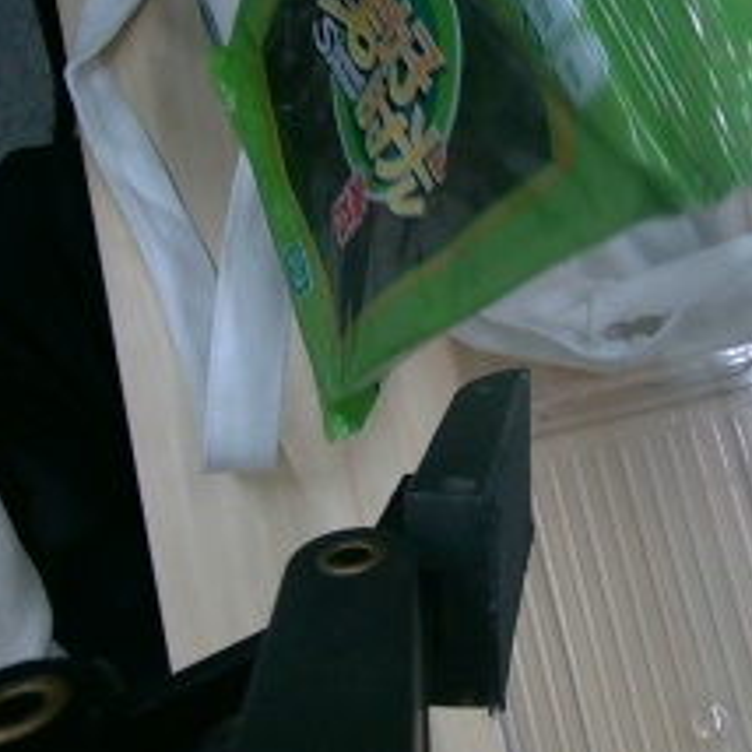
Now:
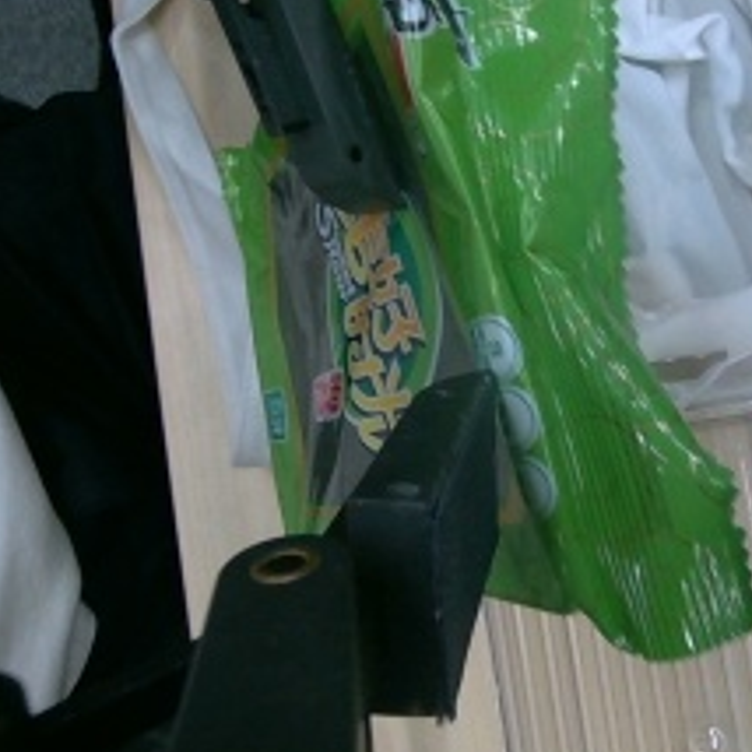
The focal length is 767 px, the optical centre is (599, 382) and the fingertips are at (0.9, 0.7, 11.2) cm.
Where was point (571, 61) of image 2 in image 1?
out of view
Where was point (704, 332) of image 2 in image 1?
[662, 290]
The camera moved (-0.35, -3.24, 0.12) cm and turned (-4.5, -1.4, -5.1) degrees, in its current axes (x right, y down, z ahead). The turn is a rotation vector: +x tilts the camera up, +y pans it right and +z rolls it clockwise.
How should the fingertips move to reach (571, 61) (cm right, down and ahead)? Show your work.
Same point in image 1: out of view, so can't triangulate
Depth by eye ≈ 10.3 cm
Right of the camera = (x - centre x) · depth / focal length = (571 - 599) · 10.3 / 767 = -0.4 cm
Down from the camera = (y - centre y) · depth / focal length = (61 - 382) · 10.3 / 767 = -4.3 cm
Offset = (right, down, depth) - fingertips = (-0.4, -4.3, 10.3) - (0.9, 0.7, 11.2) = (-1.3, -5.0, -0.9) cm
Between the fingers? no
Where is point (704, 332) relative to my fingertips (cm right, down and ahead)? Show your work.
Same point in image 1: (662, 290)
Lens distortion: small
Corrected for the turn = (662, 290) rotated by (4.5, 1.4, 5.1) degrees = (693, 235)
Shift in y = 235 - 332 = -97 px
Pixels from centre = 235 - 382 = -147 px
Depth = (focal length · move down - pixels from centre · move ahead) / shift = (767 · (-3.24) - (-147) · 0.12) / (-97) = (-2485.08 - (-17.64)) / (-97) = -2467.44 / (-97) = 25.4 cm
Right of the camera = (x - centre x) · depth / focal length = (704 - 599) · 25.4 / 767 = 3.5 cm
Down from the camera = (y - centre y) · depth / focal length = (332 - 382) · 25.4 / 767 = -1.7 cm
Offset = (right, down, depth) - fingertips = (3.5, -1.7, 25.4) - (0.9, 0.7, 11.2) = (2.6, -2.4, 14.2) cm
Between the fingers? no
